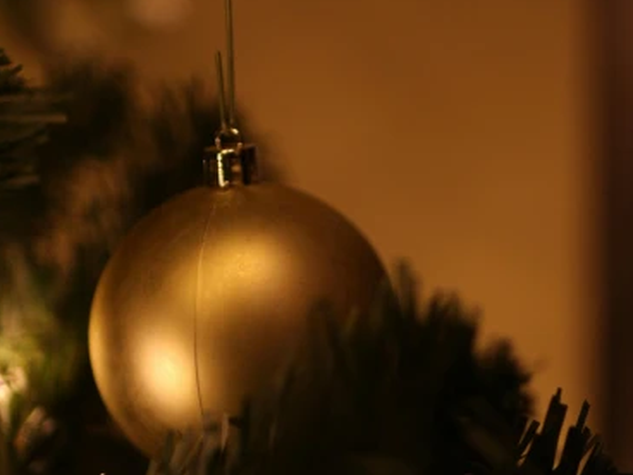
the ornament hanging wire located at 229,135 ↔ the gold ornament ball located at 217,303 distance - 5 cm
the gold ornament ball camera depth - 38 cm
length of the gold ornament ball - 6 cm
